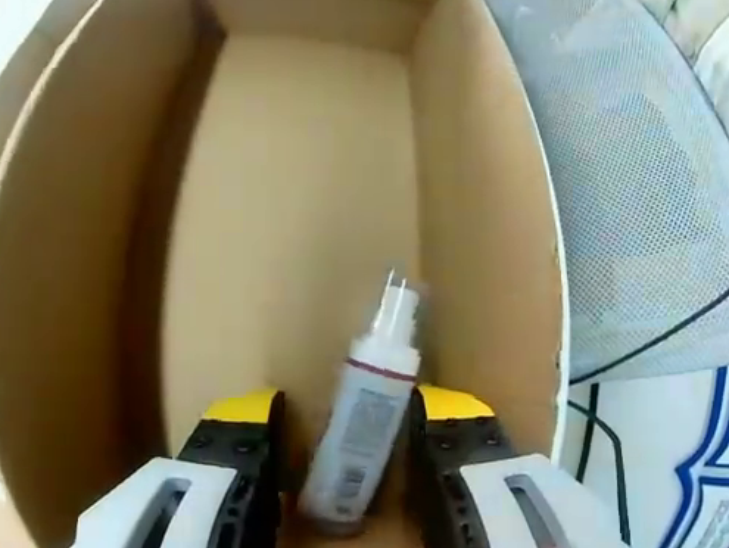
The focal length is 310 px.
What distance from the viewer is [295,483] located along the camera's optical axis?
123 mm

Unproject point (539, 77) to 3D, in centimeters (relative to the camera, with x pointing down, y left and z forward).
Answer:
(-19.5, -18.3, 23.2)

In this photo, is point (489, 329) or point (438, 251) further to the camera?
point (438, 251)

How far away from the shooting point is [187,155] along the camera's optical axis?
134 mm

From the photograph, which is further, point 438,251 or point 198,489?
point 438,251

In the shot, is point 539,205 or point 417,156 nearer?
point 539,205

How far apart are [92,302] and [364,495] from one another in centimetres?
12.6

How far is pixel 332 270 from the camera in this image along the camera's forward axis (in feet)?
0.482

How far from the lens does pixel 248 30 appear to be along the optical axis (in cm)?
14.8

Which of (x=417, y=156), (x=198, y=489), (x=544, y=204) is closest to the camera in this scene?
(x=198, y=489)

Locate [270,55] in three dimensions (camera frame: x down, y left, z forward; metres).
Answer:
(-0.138, 0.059, 0.155)

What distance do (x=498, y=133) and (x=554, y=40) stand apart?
266 mm

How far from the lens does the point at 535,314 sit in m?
0.079

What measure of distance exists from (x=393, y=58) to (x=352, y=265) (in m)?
0.151

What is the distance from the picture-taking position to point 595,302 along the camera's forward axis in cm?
18.2

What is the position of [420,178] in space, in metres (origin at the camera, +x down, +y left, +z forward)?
(-0.052, -0.031, 0.163)

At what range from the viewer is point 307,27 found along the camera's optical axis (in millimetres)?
152

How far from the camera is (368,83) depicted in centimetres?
17.0

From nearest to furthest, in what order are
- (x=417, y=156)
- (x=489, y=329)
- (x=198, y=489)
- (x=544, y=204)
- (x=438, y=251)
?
(x=198, y=489) < (x=544, y=204) < (x=489, y=329) < (x=438, y=251) < (x=417, y=156)

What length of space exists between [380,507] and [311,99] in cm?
22.6

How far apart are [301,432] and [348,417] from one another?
0.146ft

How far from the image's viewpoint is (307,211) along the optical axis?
148 mm

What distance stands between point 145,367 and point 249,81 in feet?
0.544
